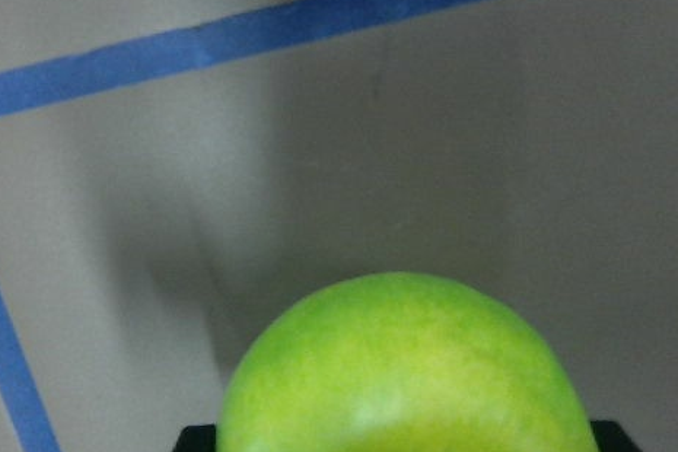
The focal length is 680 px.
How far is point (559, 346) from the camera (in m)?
0.180
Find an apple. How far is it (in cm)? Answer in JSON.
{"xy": [400, 414], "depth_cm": 12.2}
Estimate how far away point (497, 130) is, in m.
0.165
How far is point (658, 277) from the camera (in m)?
0.176
